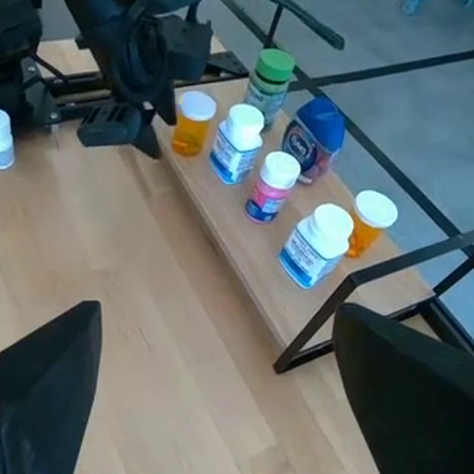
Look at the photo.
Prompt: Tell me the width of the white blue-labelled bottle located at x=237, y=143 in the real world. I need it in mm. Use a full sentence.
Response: Width-wise, the white blue-labelled bottle located at x=237, y=143 comes in at 49 mm.

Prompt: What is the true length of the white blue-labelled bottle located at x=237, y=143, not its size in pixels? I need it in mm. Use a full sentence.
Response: The estimated length of the white blue-labelled bottle located at x=237, y=143 is 93 mm.

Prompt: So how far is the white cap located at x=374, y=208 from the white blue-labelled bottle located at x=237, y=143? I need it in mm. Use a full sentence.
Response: A string stretched from the white cap located at x=374, y=208 to the white blue-labelled bottle located at x=237, y=143 would measure 162 mm.

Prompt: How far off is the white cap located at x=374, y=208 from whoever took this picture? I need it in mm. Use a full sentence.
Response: The distance between the lens and the white cap located at x=374, y=208 is 499 mm.

